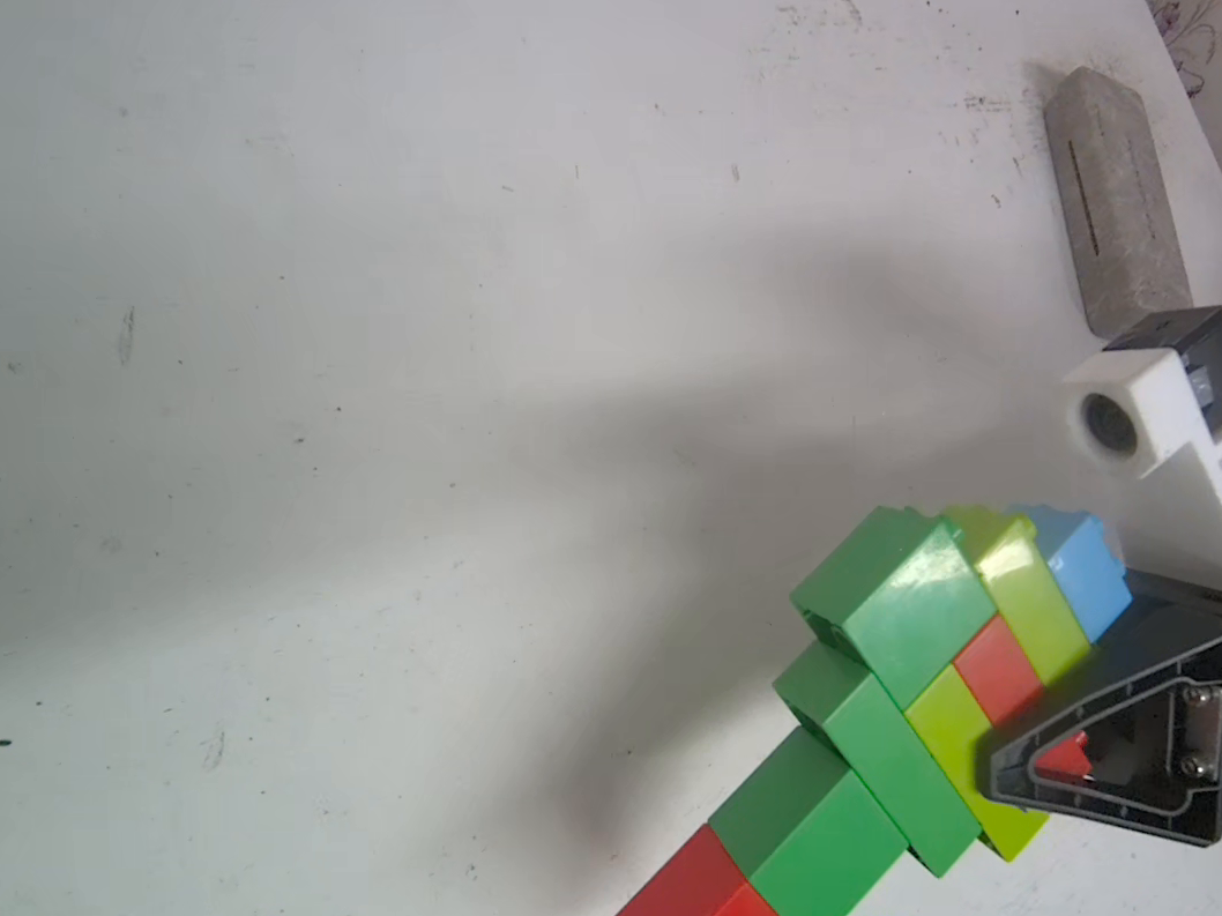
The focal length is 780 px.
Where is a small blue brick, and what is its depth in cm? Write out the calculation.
Position in the image: (1073, 542)
Opposite edges: (1055, 509), (1113, 619)
Size in pixels = √((1113 − 1055)² + (619 − 509)²) = 124 px
Real size ≈ 3.8 cm
Distance from the camera = focal length × real size / size in pixels = 780 × 3.8 / 124 = 23.9 cm
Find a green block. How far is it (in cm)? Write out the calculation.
Position in the image: (888, 600)
Opposite edges: (842, 541), (956, 654)
Size in pixels = √((956 − 842)² + (654 − 541)²) = 161 px
Real size ≈ 4.3 cm
Distance from the camera = focal length × real size / size in pixels = 780 × 4.3 / 161 = 20.8 cm
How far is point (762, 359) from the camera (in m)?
0.349
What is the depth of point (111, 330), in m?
0.233
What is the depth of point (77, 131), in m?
0.241
